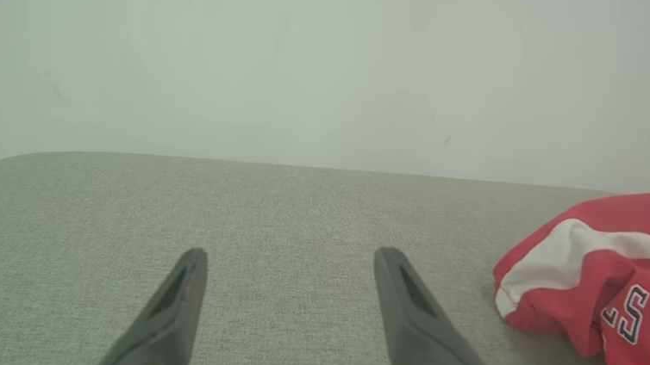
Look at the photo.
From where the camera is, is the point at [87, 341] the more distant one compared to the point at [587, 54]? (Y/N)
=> N
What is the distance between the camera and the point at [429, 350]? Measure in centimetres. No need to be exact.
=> Approximately 7 centimetres
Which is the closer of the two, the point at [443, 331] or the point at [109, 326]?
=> The point at [443, 331]
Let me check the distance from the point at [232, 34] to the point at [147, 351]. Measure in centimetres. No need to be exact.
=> Approximately 57 centimetres
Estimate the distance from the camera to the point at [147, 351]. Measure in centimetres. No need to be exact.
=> Approximately 7 centimetres
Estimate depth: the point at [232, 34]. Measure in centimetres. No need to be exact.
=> Approximately 59 centimetres
